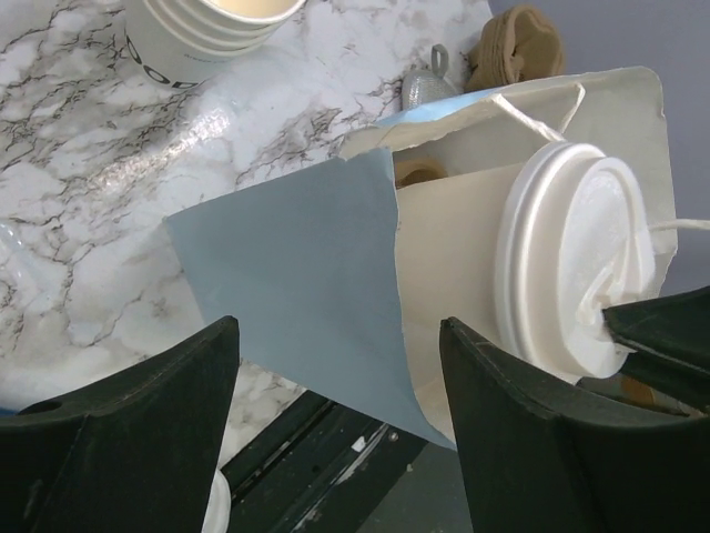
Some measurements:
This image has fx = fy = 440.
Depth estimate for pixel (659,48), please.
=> ~19.8 in
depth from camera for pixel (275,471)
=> ~15.7 in
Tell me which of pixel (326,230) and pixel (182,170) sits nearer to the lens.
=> Pixel (326,230)
